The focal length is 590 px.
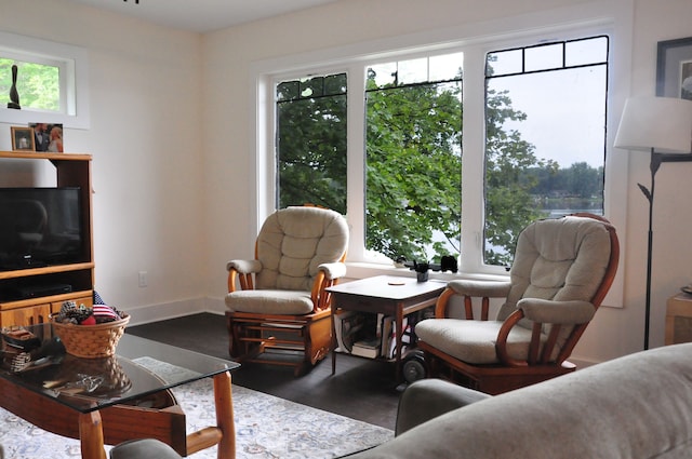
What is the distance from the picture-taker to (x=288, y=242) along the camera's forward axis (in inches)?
172

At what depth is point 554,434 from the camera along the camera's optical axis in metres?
0.63

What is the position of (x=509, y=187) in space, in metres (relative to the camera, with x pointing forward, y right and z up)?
(3.98, 1.10, 0.28)

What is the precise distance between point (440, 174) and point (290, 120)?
1.57 metres

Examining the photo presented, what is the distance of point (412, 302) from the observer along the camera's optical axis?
3.51 metres

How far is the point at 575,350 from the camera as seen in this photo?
145 inches

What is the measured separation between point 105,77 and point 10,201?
1.41 meters

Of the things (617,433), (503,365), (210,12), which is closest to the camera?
(617,433)

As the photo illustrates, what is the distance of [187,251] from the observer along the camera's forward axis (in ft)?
18.3

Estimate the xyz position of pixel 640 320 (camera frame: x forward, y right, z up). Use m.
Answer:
(3.44, 1.72, -0.53)

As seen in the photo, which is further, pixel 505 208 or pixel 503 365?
pixel 505 208

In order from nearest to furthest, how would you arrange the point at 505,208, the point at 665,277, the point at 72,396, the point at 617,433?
the point at 617,433
the point at 72,396
the point at 665,277
the point at 505,208

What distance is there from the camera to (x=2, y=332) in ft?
8.85

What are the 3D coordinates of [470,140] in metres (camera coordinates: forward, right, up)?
(4.07, 0.86, 0.61)

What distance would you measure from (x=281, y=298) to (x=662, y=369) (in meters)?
3.04

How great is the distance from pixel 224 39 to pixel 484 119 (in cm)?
268

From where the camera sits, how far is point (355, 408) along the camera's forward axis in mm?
3125

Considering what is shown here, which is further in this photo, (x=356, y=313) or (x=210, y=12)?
(x=210, y=12)

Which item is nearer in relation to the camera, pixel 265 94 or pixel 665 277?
pixel 665 277

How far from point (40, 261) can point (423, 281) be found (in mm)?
2678

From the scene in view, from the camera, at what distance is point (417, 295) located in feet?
11.5

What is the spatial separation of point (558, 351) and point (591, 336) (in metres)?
0.92

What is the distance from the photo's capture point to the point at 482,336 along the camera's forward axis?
284cm
